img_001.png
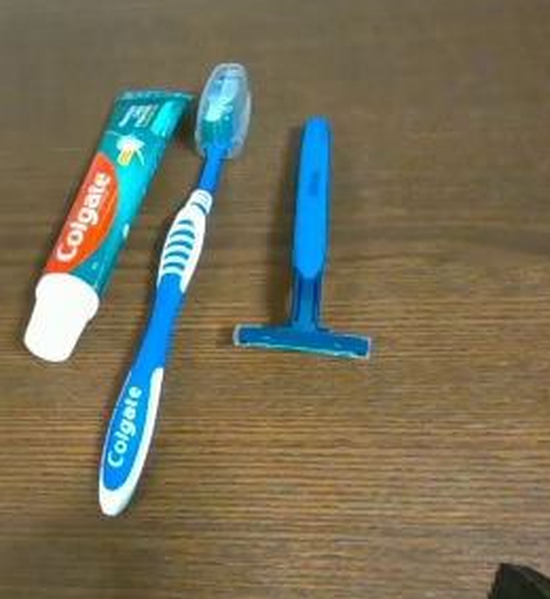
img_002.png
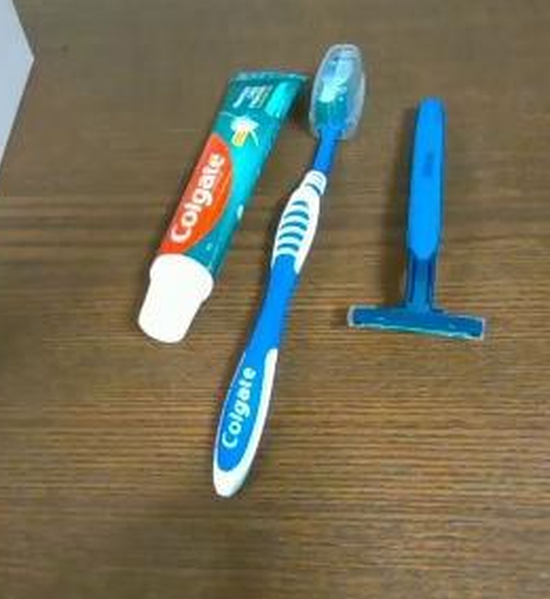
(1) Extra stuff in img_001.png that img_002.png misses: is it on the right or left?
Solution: right
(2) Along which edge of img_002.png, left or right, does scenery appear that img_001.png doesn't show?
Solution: left
